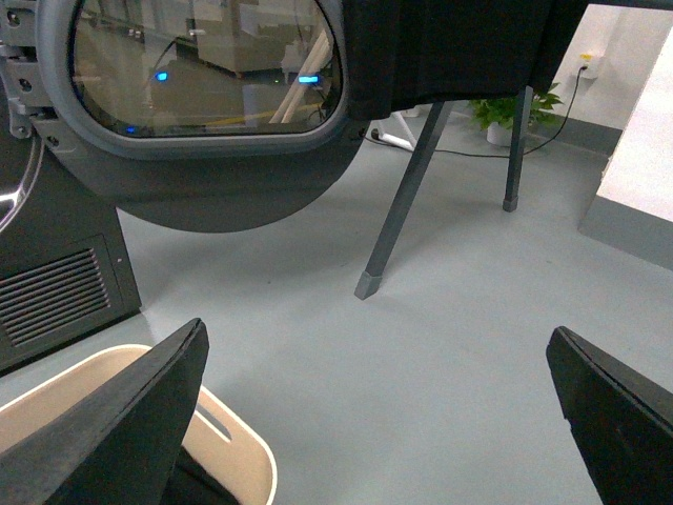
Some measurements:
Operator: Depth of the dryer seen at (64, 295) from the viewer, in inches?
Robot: Maybe 28.9 in.
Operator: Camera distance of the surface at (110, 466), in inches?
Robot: 2.5 in or so.
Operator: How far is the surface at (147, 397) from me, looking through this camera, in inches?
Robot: I'd estimate 2.9 in.
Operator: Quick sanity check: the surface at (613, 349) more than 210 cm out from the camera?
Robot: No.
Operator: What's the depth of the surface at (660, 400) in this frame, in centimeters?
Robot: Around 7.3 cm.
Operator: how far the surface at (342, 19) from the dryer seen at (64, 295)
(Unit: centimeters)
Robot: Close to 64.6 cm.
